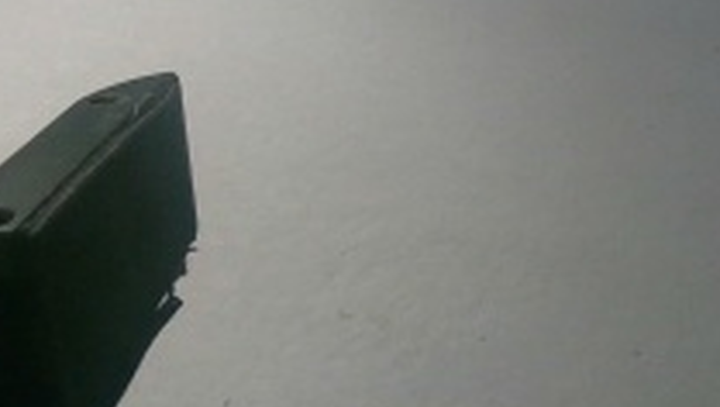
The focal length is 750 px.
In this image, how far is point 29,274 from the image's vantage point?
7.0cm

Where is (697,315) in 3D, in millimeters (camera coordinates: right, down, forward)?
(63, 21, 138)

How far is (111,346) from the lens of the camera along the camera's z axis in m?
0.083

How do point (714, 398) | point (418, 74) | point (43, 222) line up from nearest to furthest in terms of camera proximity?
point (43, 222), point (714, 398), point (418, 74)

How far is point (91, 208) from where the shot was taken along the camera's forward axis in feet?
0.255

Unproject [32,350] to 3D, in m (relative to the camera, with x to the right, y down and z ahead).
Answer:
(-0.029, 0.013, 0.073)

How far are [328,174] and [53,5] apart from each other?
0.344 ft

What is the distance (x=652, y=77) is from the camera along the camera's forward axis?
16.2 centimetres

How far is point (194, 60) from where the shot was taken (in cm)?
19.4

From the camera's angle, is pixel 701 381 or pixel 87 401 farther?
pixel 701 381

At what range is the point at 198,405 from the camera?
154mm

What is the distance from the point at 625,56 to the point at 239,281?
0.099m

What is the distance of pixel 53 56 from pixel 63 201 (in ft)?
0.490

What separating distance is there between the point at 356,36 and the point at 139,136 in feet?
0.351

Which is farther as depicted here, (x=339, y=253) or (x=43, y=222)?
(x=339, y=253)

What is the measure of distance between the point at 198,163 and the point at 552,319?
8.9cm

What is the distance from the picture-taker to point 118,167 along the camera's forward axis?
0.273 ft

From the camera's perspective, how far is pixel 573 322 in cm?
14.3

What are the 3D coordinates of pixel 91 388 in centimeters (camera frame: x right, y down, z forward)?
(-2.6, 1.8, 7.9)

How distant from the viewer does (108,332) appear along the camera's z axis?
8.2 centimetres

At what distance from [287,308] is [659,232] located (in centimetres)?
7.7

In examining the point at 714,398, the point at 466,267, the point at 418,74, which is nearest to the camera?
the point at 714,398
